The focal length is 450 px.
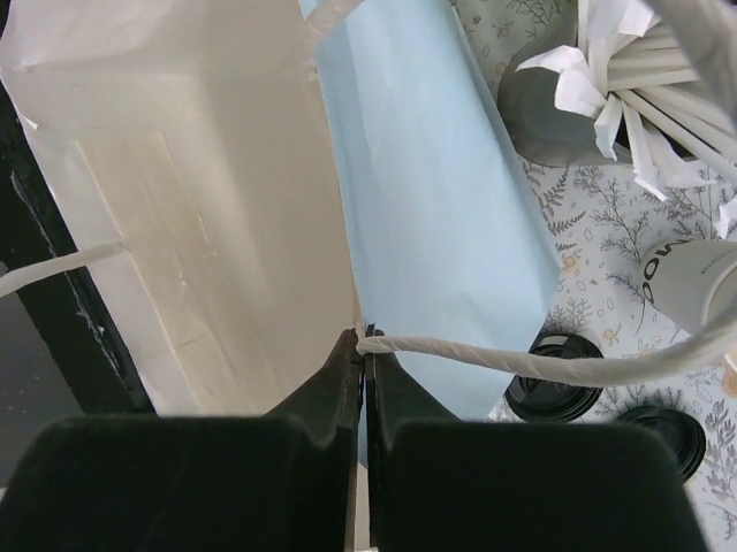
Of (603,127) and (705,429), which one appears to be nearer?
(603,127)

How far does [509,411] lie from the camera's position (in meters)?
0.427

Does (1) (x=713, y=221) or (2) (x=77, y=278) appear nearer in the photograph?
(1) (x=713, y=221)

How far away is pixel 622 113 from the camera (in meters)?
0.258

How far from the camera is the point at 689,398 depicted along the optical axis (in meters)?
0.416

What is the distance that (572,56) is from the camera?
17.9 cm

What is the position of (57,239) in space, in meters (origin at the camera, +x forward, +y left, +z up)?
(0.412, 0.287, 0.038)

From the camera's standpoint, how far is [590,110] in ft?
0.624

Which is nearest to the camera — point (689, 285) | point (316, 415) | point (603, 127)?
point (316, 415)

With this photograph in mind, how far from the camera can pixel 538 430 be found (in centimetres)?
3.3

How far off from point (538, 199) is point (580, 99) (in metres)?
0.214

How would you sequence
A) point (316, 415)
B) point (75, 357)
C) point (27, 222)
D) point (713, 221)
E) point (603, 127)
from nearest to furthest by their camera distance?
point (316, 415)
point (603, 127)
point (713, 221)
point (27, 222)
point (75, 357)

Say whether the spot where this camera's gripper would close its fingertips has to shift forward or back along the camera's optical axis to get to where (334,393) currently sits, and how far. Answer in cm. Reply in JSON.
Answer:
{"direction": "back", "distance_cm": 5.8}

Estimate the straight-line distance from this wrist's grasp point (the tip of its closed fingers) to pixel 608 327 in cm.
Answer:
33.6

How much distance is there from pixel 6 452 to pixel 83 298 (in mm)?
203

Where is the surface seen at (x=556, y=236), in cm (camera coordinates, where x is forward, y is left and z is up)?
(38.8, -16.2, 3.9)

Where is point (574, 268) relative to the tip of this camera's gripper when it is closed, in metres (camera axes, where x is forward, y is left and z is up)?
(0.245, -0.181, 0.030)

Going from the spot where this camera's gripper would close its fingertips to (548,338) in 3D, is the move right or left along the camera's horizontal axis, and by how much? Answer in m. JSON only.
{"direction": "right", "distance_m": 0.162}

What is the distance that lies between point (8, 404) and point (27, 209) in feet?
0.672

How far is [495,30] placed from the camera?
353mm

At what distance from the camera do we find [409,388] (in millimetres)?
94

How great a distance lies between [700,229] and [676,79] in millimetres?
187

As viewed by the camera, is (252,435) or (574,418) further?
(574,418)

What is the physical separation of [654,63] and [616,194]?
0.464ft

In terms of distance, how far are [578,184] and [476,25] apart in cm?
15.3

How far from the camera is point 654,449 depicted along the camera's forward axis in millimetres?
33

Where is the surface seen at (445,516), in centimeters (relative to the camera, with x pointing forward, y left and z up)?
(3.0, -0.5, -1.6)
